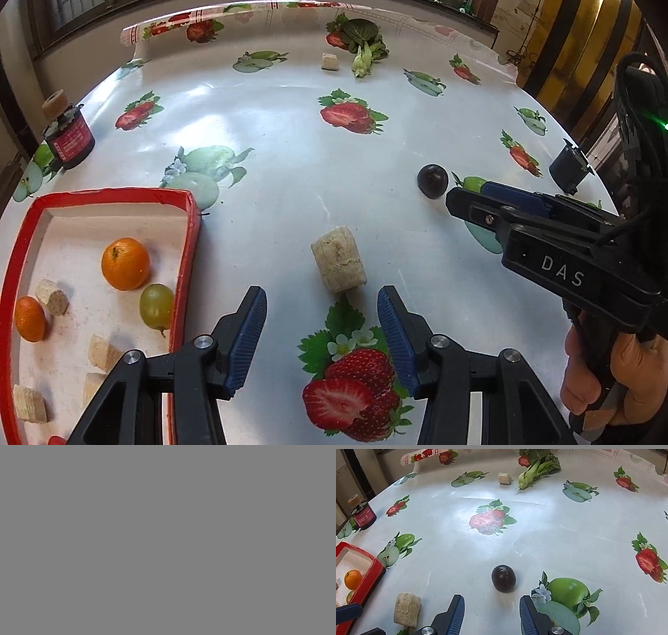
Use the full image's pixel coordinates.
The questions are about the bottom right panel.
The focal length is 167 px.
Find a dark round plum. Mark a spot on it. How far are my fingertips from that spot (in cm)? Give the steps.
Where the fingertips would meet: pixel (492, 602), depth ≈ 12.9 cm
Dark round plum: pixel (504, 578), depth ≈ 16.3 cm
Ahead = object depth - fingertip depth = 16.3 - 12.9 = 3.4 cm
Right of the fingertips ≈ 1.2 cm
Down from the fingertips ≈ -1.5 cm
Straight-line distance = sqrt(ahead^2 + right^2 + down^2) = sqrt(3.4^2 + 1.2^2 + (-1.5)^2) = 3.9 cm
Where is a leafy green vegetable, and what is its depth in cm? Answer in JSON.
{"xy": [536, 465], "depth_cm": 31.6}
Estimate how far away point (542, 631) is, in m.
0.08
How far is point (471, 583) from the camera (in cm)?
19.1
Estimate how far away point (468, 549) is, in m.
0.23
